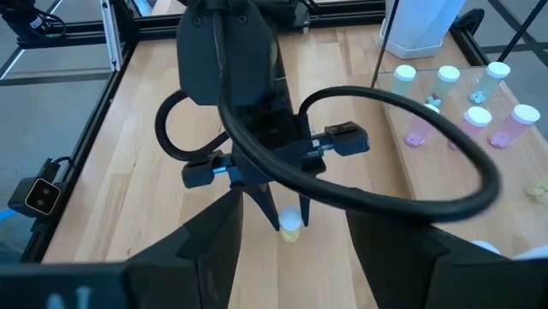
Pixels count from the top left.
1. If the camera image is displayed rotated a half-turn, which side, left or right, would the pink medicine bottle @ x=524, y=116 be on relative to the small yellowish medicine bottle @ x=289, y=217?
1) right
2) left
2)
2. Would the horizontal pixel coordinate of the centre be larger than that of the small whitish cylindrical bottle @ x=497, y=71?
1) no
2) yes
1)
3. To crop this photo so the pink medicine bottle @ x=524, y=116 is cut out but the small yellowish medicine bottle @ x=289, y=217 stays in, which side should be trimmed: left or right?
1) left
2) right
2)
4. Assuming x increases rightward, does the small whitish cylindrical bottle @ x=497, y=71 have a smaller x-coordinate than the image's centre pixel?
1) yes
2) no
2)
